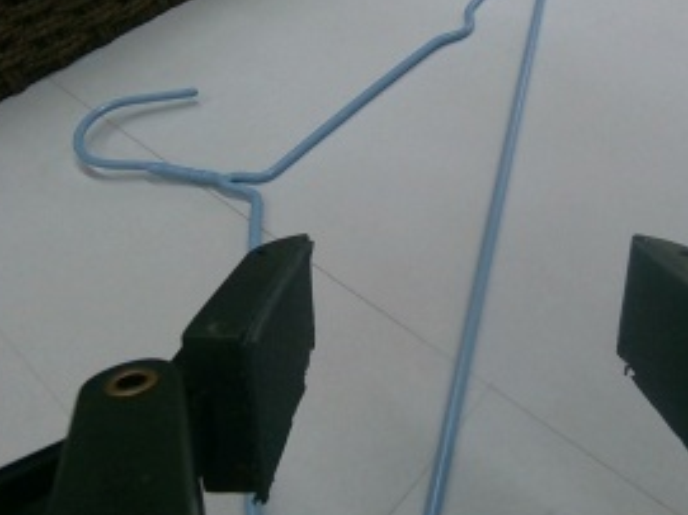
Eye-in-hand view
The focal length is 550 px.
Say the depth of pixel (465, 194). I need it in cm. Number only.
22
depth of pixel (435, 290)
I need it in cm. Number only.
20
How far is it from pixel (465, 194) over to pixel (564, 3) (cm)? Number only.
16
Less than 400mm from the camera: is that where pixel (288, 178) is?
yes
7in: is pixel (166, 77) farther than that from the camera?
yes
